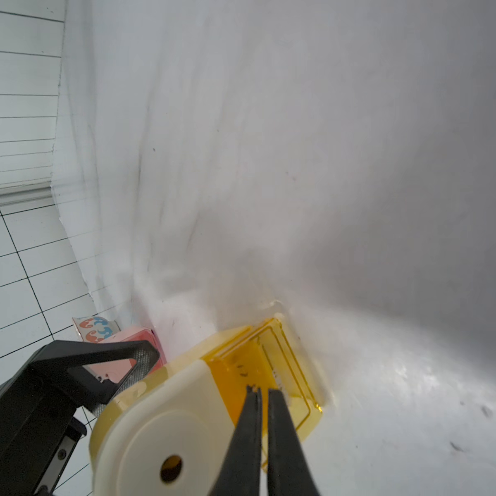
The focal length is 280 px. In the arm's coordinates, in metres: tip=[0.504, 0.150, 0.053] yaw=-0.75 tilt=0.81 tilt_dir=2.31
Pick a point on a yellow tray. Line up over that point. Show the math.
Yellow tray: pixel (286, 356)
Where the gripper would land: (326, 354)
Error right in the picture ≈ -0.018 m
Error up in the picture ≈ -0.010 m
Picture right, in the arm's axes = (cos(yaw), sin(yaw)) = (cos(-0.75), sin(-0.75)) = (0.732, -0.682)
Picture up, in the arm's axes = (-sin(yaw), cos(yaw)) = (0.682, 0.732)
Move = error right · picture right + error up · picture up = -0.018 · (0.732, -0.682) + (-0.010) · (0.682, 0.732) = (-0.020, 0.005) m
Target = tip + move = (0.504, 0.150) + (-0.020, 0.005) = (0.484, 0.155) m
Length of the move = √((-0.020)² + 0.005²) = 0.021 m
Already lined up (within 0.02 m)? 0.021 ≥ 0.02, so no
